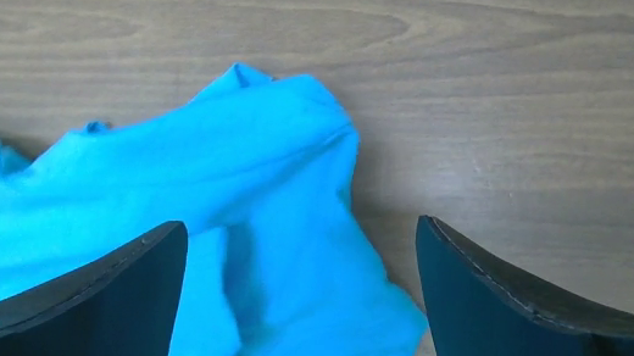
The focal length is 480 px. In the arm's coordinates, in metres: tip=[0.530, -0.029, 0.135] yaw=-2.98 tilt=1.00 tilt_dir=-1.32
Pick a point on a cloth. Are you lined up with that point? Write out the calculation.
Cloth: pixel (294, 341)
Where the gripper would land if it went straight down: (332, 228)
Gap right in the image ≈ -0.021 m
Gap up in the image ≈ -0.057 m
Image right, in the arm's axes = (cos(yaw), sin(yaw)) = (cos(-2.98), sin(-2.98)) = (-0.987, -0.161)
Image up, in the arm's axes = (-sin(yaw), cos(yaw)) = (0.161, -0.987)
Move = gap right × image right + gap up × image up = -0.021 × (-0.987, -0.161) + (-0.057) × (0.161, -0.987) = (0.012, 0.060) m
Goal = tip + move = (0.530, -0.029) + (0.012, 0.060) = (0.542, 0.031) m
Distance to move = √(0.012² + 0.060²) = 0.061 m
Lined up (within 0.02 m)? 0.061 ≥ 0.02, so no
